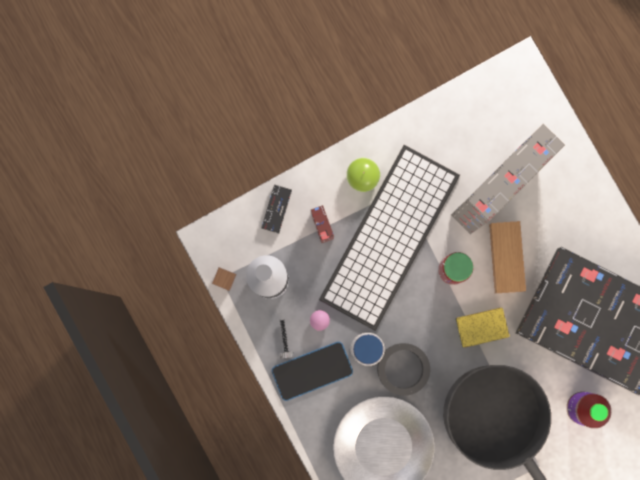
In the actual world, the jar seen at (455, 268) is how far from the box seen at (322, 224)?
Answer:
0.27 metres
Is the gap between the camera and the jar seen at (455, 268) smaller than 1 metre?
Answer:
no
Which is at a greater distance from the camera, the spot at pixel (340, 65) or the box seen at (322, 224)?
Answer:
the spot at pixel (340, 65)
Does the block seen at (507, 257) lie beyond 2 metres of the camera?
Answer:
yes
What's the distance from my viewpoint to the spot at pixel (381, 109)?
Answer:
3.44 metres
How far away does the spot at pixel (212, 306) sit from the point where this was shot?
Answer:
3.40 metres
What's the distance from my viewpoint to the spot at pixel (517, 275)?
Answer:
2.66 metres
